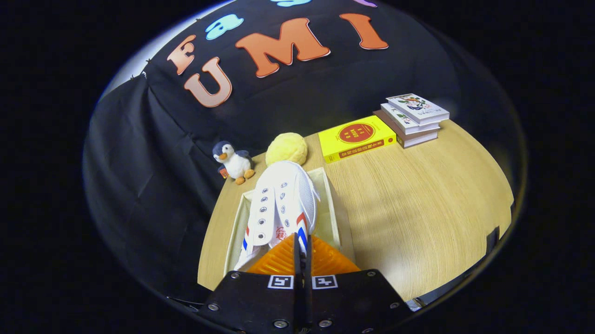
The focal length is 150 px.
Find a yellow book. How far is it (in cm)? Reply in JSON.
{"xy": [355, 137], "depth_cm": 50.7}
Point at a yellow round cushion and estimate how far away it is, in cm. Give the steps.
Location: (287, 148)
Opposite edges: (268, 149), (308, 148)
Apparent span = √((308 - 268)² + (149 - 148)²) = 40 px
True span ≈ 14.3 cm
Distance from the camera = focal length · true span / apparent span = 150 · 14.3 / 40 = 53.6 cm
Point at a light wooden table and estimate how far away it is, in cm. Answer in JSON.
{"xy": [419, 208], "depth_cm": 26.6}
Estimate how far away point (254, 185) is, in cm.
62.9
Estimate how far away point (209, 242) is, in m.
0.476
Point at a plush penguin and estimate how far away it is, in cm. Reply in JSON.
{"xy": [234, 163], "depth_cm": 62.7}
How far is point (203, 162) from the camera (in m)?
0.929
